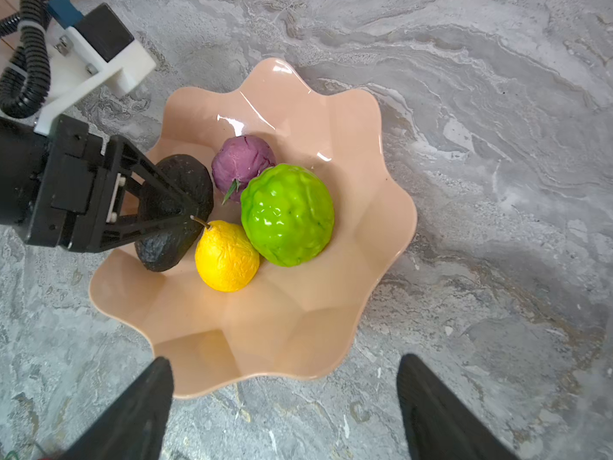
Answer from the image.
1. are the fingers sitting to the right of the dark avocado?
Yes
2. What's the horizontal direction, as seen in this image, that the purple round fruit near (241, 160) should be moved to line up with the gripper?
Right
3. For a robot that picked up the peach fruit bowl near (268, 338), which way would it carry it to reach the dark avocado, left or right in the frame?
Left
4. Up or down: where is the peach fruit bowl near (268, 338) in the image relative to the dark avocado?
Down
5. From the purple round fruit near (241, 160), is the peach fruit bowl near (268, 338) down or up in the frame?
Down
